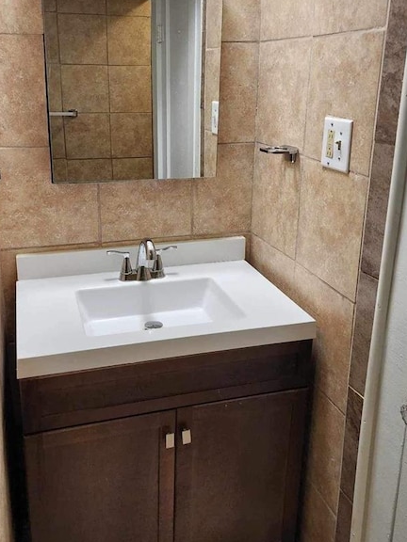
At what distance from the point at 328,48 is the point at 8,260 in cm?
105

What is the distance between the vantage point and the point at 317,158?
1339 mm

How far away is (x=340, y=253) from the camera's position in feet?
4.24

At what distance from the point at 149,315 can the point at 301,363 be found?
18.2 inches

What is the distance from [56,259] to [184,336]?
0.53m

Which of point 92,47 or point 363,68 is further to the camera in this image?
point 92,47

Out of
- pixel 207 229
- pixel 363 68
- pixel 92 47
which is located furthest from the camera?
pixel 207 229

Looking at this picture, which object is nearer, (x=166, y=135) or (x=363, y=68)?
(x=363, y=68)

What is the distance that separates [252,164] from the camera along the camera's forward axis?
170 cm

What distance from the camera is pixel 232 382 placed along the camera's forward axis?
1385mm

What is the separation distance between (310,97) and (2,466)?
1.13 meters

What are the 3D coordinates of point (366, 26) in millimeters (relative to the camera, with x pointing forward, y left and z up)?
(1094, -344, 517)

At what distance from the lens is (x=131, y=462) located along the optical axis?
136 cm

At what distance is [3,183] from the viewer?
4.82ft

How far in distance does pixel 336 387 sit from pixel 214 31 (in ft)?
3.45

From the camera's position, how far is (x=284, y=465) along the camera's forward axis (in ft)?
5.00

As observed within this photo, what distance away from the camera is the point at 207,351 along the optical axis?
1.31m

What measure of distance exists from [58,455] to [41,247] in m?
0.59

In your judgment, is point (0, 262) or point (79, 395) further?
point (0, 262)

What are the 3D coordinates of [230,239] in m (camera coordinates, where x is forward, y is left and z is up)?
(1.75, -0.09, 0.11)

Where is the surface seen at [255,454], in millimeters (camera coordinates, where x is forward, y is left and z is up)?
(1483, -139, -491)

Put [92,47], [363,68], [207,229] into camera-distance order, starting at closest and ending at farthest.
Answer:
[363,68] < [92,47] < [207,229]

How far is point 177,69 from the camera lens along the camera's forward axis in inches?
59.5
